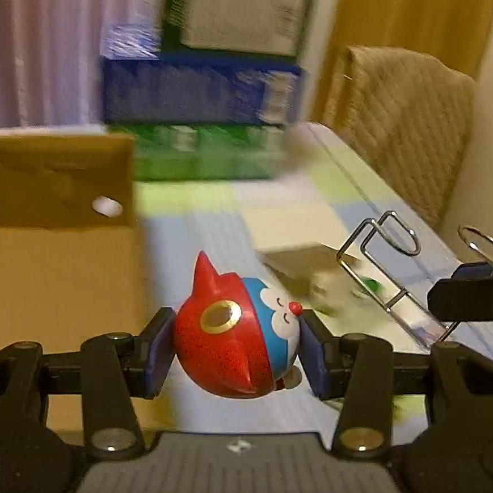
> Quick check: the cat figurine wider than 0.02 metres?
yes
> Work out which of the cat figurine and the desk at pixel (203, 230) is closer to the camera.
the cat figurine
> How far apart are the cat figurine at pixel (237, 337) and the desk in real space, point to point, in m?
about 0.421 metres
